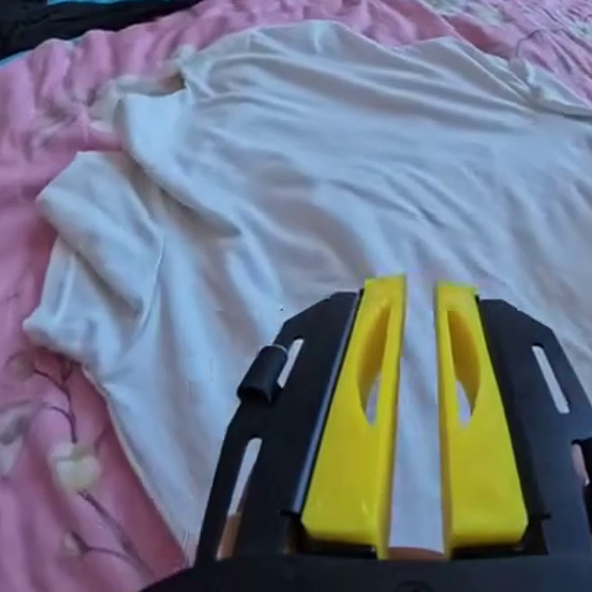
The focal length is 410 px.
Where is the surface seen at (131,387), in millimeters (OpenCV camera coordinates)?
(-95, 50, 229)

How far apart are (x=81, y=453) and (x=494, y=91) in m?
0.470

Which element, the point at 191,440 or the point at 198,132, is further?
the point at 198,132

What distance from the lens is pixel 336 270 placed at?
0.861 ft

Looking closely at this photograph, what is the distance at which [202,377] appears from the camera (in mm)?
230

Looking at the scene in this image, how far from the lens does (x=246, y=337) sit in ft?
0.795

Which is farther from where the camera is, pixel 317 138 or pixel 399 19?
pixel 399 19

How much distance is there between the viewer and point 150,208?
294 mm

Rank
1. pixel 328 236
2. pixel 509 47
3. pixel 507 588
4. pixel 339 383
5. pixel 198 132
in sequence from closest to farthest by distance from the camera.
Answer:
pixel 507 588
pixel 339 383
pixel 328 236
pixel 198 132
pixel 509 47

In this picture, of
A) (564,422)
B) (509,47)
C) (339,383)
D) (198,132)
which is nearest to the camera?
(564,422)

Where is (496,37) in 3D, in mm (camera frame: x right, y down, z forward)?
(237, -340, 425)

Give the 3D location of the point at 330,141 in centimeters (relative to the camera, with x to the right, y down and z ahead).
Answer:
(2.4, -12.8, 33.1)

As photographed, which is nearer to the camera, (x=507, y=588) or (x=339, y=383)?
(x=507, y=588)

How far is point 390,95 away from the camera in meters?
0.357

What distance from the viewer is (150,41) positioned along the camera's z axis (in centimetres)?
44.6

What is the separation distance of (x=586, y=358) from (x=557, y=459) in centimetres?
21.4

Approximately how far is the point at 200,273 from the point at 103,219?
0.270 ft

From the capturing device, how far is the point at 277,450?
77 mm

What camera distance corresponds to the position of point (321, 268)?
0.867 feet

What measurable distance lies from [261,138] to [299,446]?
30.1 centimetres

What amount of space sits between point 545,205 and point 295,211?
0.665 feet

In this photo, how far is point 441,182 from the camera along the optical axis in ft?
1.000

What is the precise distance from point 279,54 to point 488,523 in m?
0.430
